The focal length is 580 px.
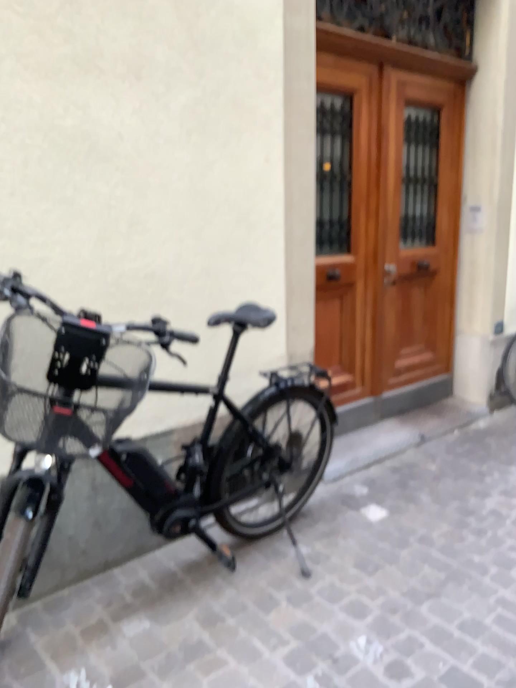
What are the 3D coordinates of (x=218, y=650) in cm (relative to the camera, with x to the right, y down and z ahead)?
(-13, 99, 187)

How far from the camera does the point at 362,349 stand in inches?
141

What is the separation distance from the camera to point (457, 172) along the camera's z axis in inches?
151

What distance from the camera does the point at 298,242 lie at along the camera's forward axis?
2713mm

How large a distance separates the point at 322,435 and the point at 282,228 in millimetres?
943

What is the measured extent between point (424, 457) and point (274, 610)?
1.53 m

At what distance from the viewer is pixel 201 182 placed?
2.32 m

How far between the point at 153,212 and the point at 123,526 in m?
1.24

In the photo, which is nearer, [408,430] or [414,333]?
[408,430]

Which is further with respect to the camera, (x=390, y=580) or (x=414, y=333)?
(x=414, y=333)

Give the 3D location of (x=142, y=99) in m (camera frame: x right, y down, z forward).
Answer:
(-0.42, -0.88, 2.10)

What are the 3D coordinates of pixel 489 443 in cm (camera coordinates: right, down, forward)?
(136, 60, 343)

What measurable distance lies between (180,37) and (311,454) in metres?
1.86

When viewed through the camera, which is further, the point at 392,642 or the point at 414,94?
the point at 414,94

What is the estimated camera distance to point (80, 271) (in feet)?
6.77

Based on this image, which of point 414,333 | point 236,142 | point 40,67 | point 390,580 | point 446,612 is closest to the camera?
point 40,67

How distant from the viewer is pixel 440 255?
3.94m

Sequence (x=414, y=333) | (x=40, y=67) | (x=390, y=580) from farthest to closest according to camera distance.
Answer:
1. (x=414, y=333)
2. (x=390, y=580)
3. (x=40, y=67)

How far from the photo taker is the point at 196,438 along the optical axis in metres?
2.19

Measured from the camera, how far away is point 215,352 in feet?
8.04

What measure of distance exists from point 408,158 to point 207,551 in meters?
2.59

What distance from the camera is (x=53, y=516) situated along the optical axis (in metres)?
1.68

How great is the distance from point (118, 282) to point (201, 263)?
38 cm
